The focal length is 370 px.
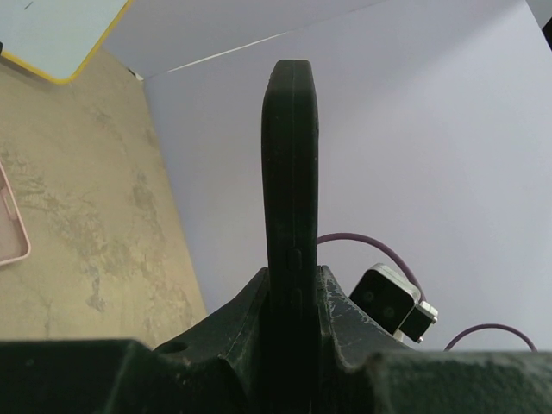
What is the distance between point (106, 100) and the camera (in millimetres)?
664

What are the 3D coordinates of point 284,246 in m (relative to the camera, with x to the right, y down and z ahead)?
(0.002, 0.009, 0.086)

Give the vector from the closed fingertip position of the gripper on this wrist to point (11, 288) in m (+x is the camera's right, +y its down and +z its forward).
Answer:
(-0.239, 0.045, 0.201)

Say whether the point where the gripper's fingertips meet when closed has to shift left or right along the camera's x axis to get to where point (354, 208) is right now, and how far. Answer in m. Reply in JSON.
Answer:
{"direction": "right", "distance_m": 0.165}

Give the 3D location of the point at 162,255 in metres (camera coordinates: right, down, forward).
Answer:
(-0.197, 0.086, 0.674)

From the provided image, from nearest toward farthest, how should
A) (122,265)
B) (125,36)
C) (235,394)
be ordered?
1. (235,394)
2. (122,265)
3. (125,36)

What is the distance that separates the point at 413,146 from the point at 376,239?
22.5 centimetres

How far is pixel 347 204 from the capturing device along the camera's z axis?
2.653ft

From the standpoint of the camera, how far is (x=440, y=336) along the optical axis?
75.4 centimetres

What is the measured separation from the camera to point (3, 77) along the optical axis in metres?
0.431

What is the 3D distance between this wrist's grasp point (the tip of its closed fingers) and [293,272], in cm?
6.1

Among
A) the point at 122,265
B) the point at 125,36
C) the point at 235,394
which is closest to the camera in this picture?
the point at 235,394

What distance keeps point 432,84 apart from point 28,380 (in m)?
0.911

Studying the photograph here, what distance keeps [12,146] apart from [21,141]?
1.7 centimetres

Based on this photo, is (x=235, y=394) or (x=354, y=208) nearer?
(x=235, y=394)

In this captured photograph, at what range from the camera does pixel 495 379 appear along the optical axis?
0.029 m

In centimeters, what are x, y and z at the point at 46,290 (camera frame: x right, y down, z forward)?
(-22.3, 8.2, 38.5)

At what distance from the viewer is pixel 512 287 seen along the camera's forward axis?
2.433 ft

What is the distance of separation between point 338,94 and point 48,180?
0.603 m

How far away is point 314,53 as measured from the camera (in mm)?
856

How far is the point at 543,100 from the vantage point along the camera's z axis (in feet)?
2.527

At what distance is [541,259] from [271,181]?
88.1 cm

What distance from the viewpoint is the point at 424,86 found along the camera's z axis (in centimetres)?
81.2

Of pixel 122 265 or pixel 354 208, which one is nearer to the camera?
pixel 122 265

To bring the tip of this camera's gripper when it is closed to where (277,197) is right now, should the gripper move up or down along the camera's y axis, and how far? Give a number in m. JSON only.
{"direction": "up", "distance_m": 0.029}

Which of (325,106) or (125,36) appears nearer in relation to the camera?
(125,36)

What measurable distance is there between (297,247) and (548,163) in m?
0.904
